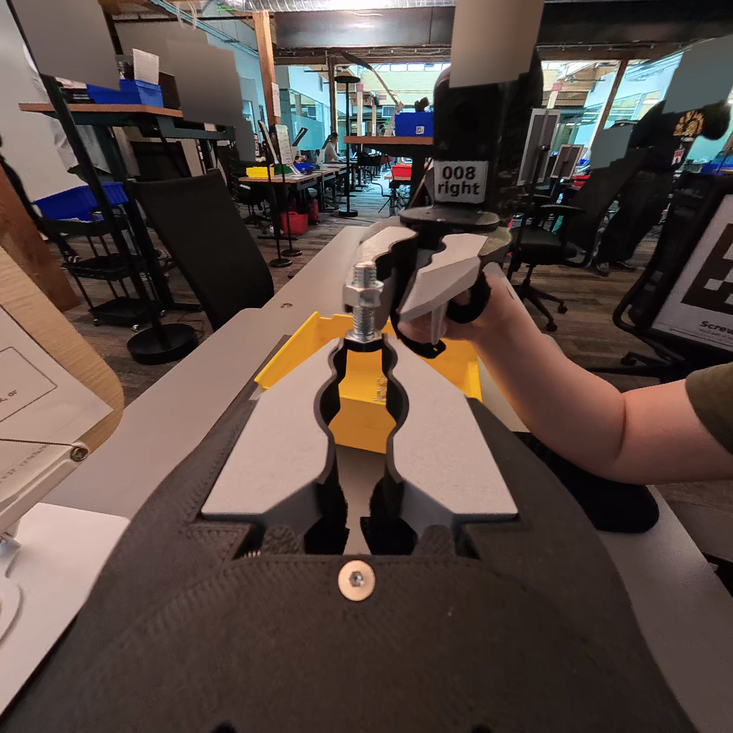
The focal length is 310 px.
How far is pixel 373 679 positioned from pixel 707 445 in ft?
1.303

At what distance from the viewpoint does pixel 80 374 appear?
268 millimetres

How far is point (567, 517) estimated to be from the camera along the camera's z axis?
63 mm

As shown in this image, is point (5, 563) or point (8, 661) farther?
point (5, 563)

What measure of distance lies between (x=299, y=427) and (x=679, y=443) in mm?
388

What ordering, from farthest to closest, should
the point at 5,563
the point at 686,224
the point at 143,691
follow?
the point at 686,224 → the point at 5,563 → the point at 143,691

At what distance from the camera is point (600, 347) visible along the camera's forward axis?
6.637ft

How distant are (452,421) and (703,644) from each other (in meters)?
0.385

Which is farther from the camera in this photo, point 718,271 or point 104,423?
point 718,271

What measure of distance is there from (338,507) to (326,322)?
1.035 ft

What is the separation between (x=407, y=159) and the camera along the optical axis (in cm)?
459.2

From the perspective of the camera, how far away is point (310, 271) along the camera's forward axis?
45.11 inches

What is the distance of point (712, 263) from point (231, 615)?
2.855 ft

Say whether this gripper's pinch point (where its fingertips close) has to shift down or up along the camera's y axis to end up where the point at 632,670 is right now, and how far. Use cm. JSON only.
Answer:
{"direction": "down", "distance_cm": 5.8}

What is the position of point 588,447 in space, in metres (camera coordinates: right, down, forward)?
(0.246, 0.090, 0.340)

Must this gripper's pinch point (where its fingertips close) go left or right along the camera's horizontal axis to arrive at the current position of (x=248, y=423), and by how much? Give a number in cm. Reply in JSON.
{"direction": "left", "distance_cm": 3.3}

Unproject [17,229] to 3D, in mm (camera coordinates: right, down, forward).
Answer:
(-2272, -892, 2003)

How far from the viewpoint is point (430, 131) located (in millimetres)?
1587

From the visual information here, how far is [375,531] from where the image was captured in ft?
1.085

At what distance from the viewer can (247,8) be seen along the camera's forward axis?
4.350 meters

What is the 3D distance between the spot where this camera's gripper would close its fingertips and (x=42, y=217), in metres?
2.616

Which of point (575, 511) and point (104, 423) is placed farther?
point (104, 423)

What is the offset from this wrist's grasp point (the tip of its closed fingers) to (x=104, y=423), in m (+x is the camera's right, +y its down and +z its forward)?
(-0.234, 0.065, 0.123)

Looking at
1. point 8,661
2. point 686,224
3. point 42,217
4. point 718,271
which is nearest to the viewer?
point 8,661

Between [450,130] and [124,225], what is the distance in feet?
7.986

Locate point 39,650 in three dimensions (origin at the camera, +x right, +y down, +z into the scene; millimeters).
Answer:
(-262, 228, 246)

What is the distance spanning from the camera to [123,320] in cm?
207.0
